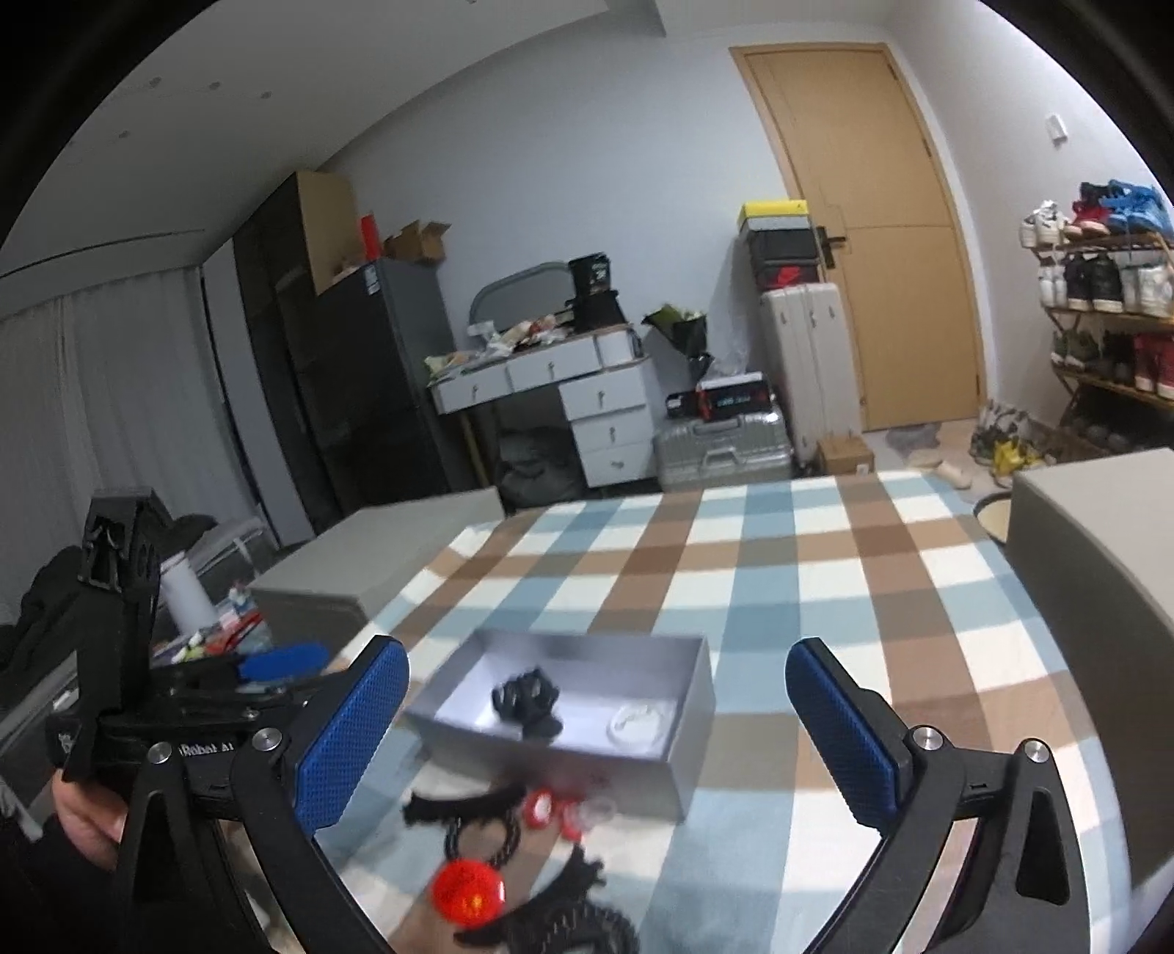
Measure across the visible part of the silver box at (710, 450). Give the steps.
Real size: about 46.3 cm
Edge pixels: (657, 456), (790, 442)
Size in the image = sqrt((790 - 657)^2 + (456 - 442)^2) = 134 px
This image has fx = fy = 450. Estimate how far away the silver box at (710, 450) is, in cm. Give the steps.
Depth = focal length * real size / size in the image = 450 * 46.3 / 134 = 155.5 cm
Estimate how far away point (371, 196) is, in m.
2.04
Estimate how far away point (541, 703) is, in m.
0.29
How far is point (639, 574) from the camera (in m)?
0.48
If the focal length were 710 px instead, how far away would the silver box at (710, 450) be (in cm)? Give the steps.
Depth = focal length * real size / size in the image = 710 * 46.3 / 134 = 245.3 cm
